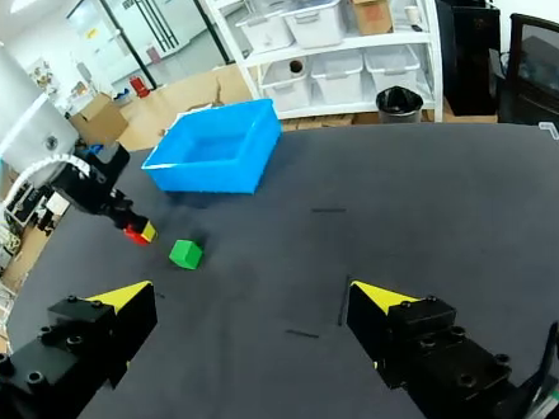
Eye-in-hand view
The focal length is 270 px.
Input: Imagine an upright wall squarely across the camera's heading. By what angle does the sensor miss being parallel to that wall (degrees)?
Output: 47 degrees
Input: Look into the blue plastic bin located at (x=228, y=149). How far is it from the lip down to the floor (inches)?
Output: 2.7 in
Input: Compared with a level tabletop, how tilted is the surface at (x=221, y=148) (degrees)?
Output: 3 degrees
